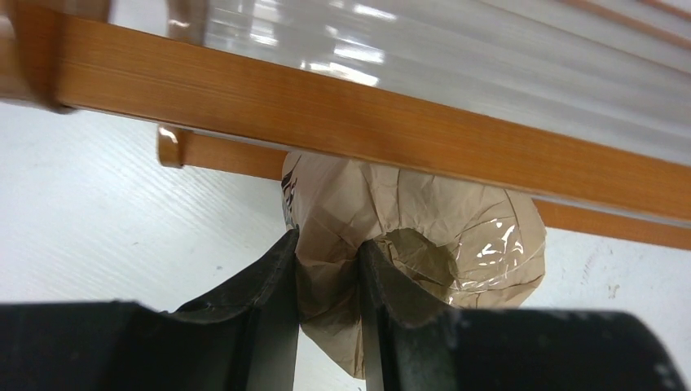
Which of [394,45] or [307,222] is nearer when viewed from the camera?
[307,222]

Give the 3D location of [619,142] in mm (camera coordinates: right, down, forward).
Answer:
(235, -49, 297)

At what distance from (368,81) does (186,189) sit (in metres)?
0.148

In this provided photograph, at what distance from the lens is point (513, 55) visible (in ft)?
0.845

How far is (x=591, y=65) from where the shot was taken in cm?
27.1

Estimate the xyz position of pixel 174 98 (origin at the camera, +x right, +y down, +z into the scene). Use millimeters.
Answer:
(-40, -24, 84)

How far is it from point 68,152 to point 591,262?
43.9cm

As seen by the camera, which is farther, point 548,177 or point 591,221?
point 591,221

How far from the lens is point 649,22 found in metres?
0.268

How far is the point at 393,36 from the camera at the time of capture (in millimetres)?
239

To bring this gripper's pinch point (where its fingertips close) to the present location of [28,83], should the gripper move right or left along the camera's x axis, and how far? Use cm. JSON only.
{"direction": "left", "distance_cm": 6.0}

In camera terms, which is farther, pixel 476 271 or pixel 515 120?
pixel 515 120

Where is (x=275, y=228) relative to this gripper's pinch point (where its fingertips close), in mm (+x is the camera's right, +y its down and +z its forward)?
(-46, 5, 116)

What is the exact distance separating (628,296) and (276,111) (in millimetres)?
424

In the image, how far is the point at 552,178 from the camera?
0.358 ft

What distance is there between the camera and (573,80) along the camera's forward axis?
27.2 cm

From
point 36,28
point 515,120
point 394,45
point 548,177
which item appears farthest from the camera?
point 515,120

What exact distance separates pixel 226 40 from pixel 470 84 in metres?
0.173

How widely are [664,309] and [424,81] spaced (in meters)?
0.367

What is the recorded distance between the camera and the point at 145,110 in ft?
0.272

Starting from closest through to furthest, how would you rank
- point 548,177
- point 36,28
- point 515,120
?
point 36,28 → point 548,177 → point 515,120

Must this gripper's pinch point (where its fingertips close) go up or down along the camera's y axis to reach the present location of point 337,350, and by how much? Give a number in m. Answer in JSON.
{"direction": "down", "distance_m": 0.039}

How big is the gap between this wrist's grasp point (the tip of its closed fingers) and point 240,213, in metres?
0.129

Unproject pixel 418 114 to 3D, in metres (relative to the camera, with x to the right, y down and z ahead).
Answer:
(0.021, -0.024, 0.097)

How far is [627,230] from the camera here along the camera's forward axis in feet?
0.979

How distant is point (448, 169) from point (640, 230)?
30.5cm

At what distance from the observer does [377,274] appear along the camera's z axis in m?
0.095
